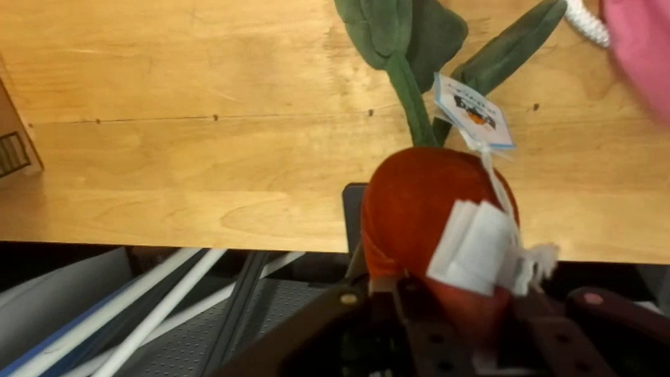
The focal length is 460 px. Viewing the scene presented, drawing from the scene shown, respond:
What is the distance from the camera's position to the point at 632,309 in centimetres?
11.2

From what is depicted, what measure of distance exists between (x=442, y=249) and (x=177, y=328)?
1.250m

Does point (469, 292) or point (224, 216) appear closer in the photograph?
point (469, 292)

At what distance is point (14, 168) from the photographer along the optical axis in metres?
0.506

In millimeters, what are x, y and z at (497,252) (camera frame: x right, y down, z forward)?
(44, 17, 122)

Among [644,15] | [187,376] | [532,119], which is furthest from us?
[187,376]

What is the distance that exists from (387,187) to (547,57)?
285 mm

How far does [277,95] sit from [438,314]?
353mm

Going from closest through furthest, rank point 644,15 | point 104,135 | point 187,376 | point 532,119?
point 644,15 < point 532,119 < point 104,135 < point 187,376

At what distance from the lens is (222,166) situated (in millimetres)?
481

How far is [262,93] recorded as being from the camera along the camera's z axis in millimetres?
435

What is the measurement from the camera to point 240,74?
43.2cm

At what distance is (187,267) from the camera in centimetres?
137.2

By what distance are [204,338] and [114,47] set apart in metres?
0.919

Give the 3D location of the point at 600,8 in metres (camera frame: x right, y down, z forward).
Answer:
(0.196, -0.133, 0.336)

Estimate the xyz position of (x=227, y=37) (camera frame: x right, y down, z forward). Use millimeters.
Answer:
(-95, -135, 420)

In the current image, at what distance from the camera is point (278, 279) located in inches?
61.62

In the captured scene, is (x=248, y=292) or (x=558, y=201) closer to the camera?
(x=558, y=201)

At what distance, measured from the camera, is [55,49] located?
467mm

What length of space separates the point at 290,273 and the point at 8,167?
1120 mm

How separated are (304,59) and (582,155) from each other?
10.03 inches

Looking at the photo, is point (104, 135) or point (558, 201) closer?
point (558, 201)

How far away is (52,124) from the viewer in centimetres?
50.8
